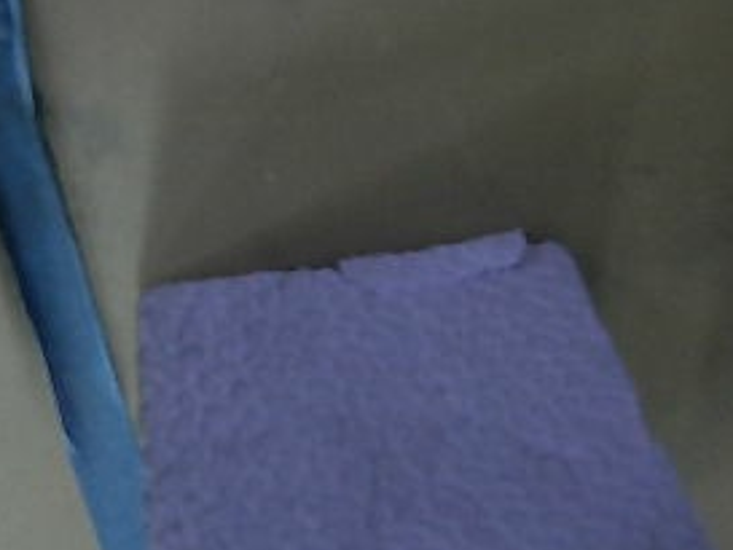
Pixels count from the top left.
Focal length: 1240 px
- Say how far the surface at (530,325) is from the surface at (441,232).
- 2.0 centimetres
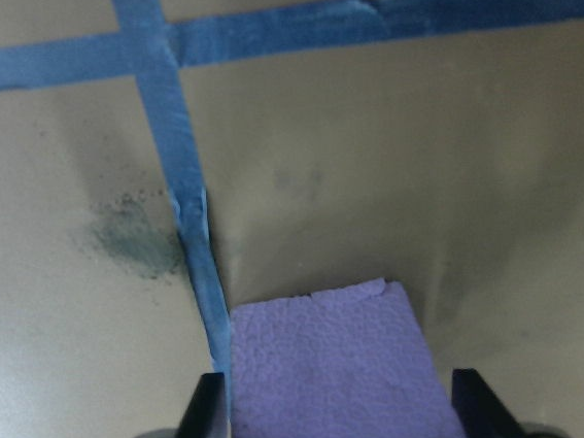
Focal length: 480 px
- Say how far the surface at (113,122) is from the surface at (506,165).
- 10.8 centimetres
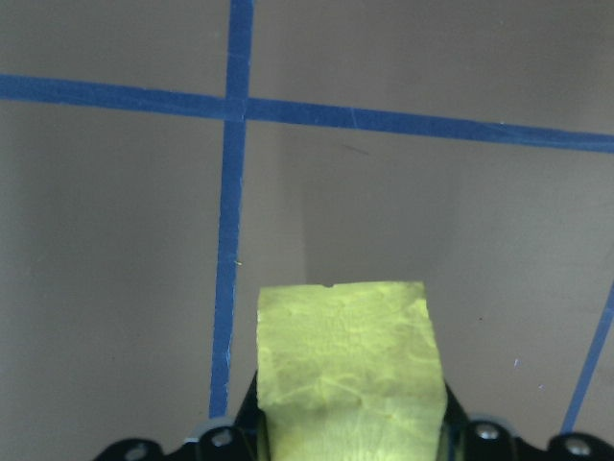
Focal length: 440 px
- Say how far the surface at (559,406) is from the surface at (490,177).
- 17.9 centimetres
